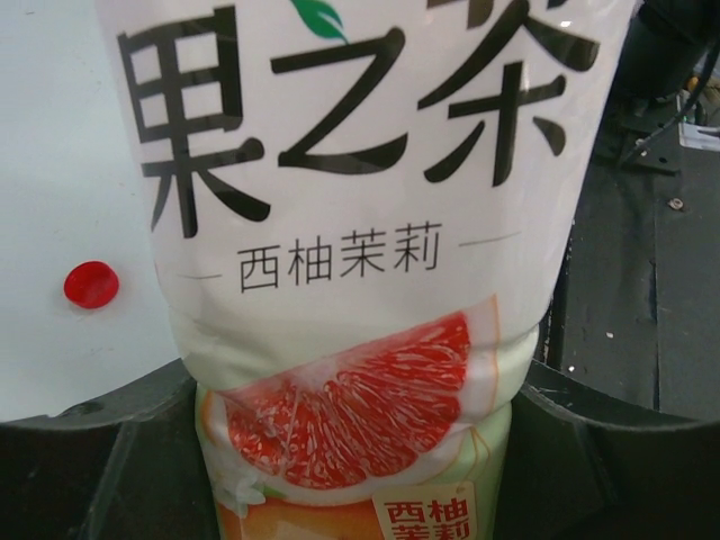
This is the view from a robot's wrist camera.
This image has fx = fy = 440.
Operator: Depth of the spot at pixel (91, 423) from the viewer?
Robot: The depth of the spot at pixel (91, 423) is 2.5 in.
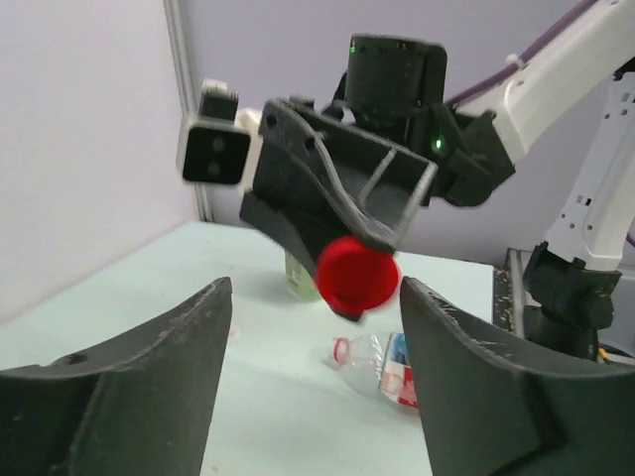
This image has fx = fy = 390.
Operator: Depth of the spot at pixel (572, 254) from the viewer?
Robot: The depth of the spot at pixel (572, 254) is 16.4 in.
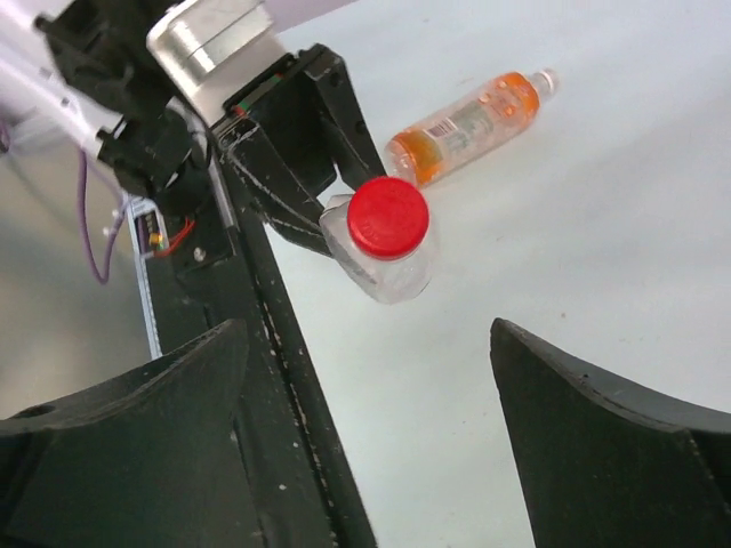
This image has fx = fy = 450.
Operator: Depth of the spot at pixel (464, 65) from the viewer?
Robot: The depth of the spot at pixel (464, 65) is 23.8 in.
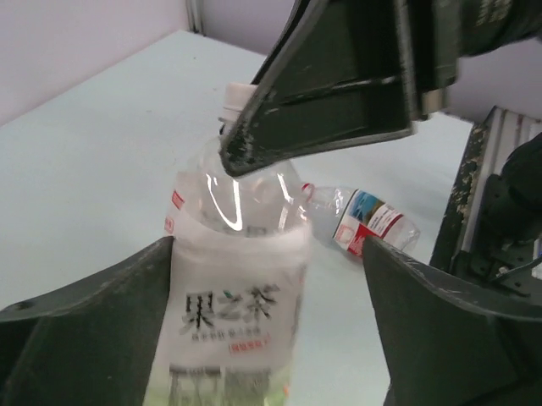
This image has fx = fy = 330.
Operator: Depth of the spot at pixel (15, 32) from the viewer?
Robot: The depth of the spot at pixel (15, 32) is 21.2 in.
